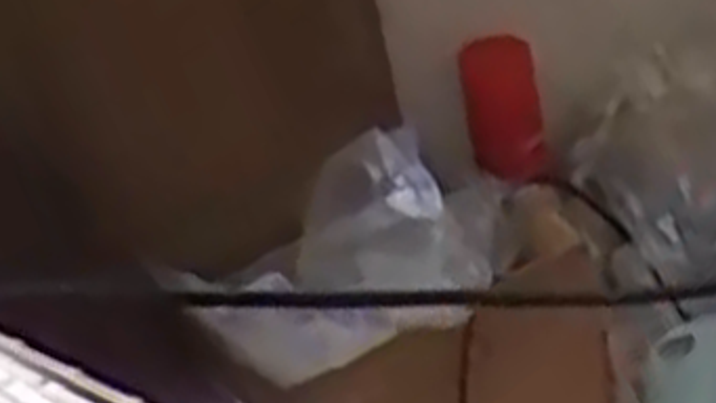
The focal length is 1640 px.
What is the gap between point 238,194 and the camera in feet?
4.295

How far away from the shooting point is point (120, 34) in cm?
113.8

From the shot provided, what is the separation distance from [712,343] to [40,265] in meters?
1.012

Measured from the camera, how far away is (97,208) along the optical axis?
4.017 feet

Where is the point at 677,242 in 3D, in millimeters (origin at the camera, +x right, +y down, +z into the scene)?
(262, 33, 1335)

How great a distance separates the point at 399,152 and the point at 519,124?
20.9 cm

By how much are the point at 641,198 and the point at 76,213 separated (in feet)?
1.471

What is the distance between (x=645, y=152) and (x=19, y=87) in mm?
508

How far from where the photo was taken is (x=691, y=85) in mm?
1316

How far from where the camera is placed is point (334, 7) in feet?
4.250

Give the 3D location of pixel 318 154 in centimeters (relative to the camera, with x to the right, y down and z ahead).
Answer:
(-3.2, -3.8, 135.2)

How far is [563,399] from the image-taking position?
4.183ft

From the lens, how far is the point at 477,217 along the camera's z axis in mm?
1249

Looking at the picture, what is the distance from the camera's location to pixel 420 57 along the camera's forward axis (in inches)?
48.92

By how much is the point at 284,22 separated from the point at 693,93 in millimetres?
335

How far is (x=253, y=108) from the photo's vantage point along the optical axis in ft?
4.164

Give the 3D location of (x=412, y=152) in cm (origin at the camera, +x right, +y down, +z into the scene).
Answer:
(3.8, -3.4, 114.1)

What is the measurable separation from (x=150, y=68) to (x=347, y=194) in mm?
166
